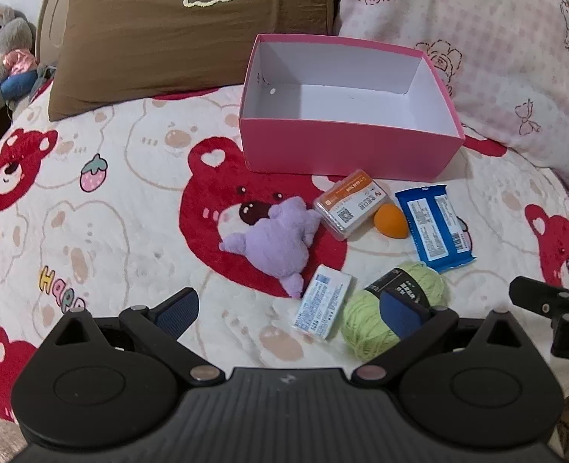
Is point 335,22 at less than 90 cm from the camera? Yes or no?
yes
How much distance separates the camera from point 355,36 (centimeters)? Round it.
39 cm
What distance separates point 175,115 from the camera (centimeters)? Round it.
43 cm
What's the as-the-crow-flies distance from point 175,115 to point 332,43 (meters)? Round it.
0.29 m
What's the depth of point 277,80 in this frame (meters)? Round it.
0.45 m
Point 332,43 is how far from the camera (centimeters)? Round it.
37 cm
